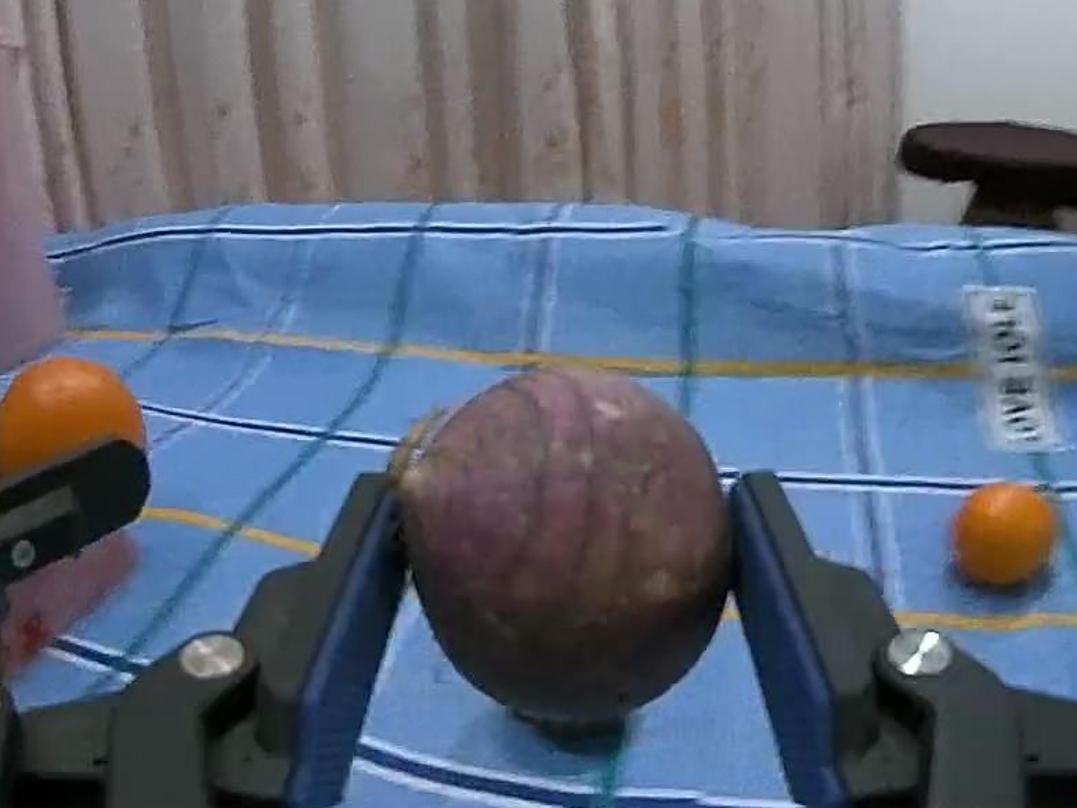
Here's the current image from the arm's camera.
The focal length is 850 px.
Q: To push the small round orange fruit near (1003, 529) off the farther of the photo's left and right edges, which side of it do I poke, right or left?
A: right
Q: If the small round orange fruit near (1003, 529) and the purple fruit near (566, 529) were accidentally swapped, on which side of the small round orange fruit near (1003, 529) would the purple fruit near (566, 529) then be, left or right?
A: right
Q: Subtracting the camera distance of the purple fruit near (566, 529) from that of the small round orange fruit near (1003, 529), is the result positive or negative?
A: positive
